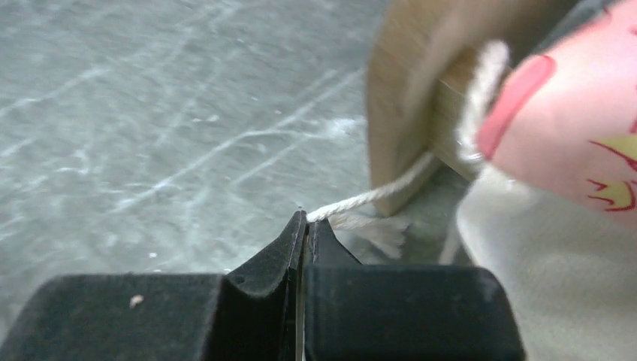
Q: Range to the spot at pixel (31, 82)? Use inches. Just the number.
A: 11.2
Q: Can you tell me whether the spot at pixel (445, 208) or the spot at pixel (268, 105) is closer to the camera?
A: spot at pixel (445, 208)
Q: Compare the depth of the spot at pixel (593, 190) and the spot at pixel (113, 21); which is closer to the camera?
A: spot at pixel (593, 190)
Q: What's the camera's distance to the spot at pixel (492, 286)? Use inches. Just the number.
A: 1.3
